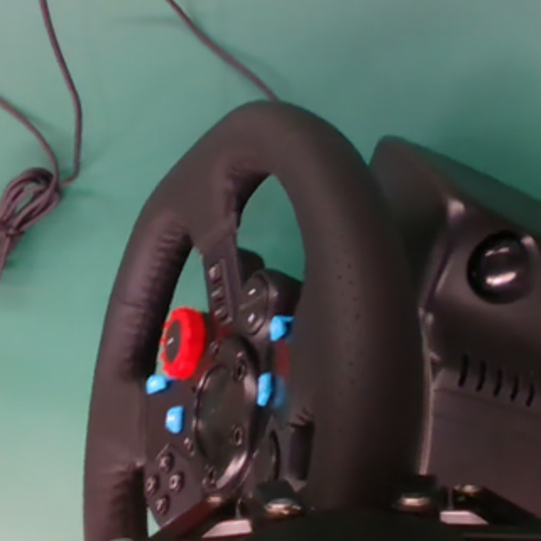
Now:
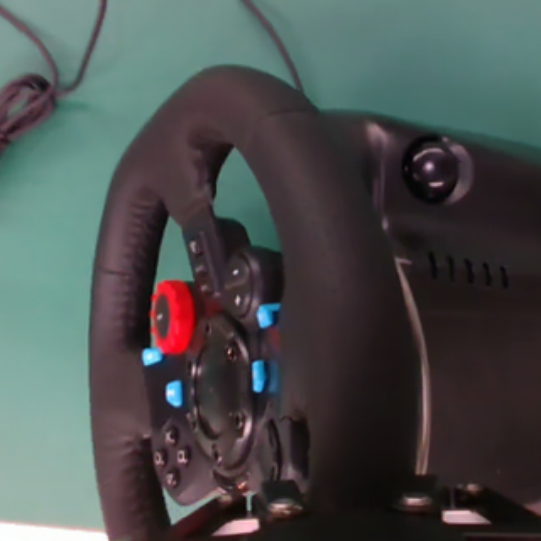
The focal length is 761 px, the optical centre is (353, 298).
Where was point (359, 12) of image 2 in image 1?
[348, 84]
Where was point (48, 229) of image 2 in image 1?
[67, 312]
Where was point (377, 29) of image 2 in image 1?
[368, 101]
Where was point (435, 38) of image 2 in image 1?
[428, 106]
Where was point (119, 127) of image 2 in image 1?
[123, 212]
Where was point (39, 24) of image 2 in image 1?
[35, 113]
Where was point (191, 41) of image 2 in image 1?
[184, 122]
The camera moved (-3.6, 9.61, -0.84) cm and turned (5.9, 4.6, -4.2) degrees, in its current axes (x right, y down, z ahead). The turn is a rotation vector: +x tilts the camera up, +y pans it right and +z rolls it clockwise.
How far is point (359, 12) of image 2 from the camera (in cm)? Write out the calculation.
Same point in image 1: (348, 84)
Lens distortion: small
With the camera's turn undone = (348, 84) rotated by (-5.9, -4.6, 4.2) degrees = (300, 164)
Shift in y = 164 − 12 = 152 px
Pixels from centre = 164 − 298 = -134 px
Depth = (focal length × move down − pixels from centre × move ahead) / shift = (761 × 9.61 − (-134) × (-0.84)) / 152 = (7313.21 − 112.56) / 152 = 7200.65 / 152 = 47.4 cm
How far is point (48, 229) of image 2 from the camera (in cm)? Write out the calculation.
Same point in image 1: (67, 312)
Lens distortion: small
With the camera's turn undone = (67, 312) rotated by (-5.9, -4.6, 4.2) degrees = (-10, 368)
Shift in y = 368 − 229 = 139 px
Pixels from centre = 368 − 298 = 70 px
Depth = (focal length × move down − pixels from centre × move ahead) / shift = (761 × 9.61 − 70 × (-0.84)) / 139 = (7313.21 − (-58.8)) / 139 = 7372.01 / 139 = 53.0 cm
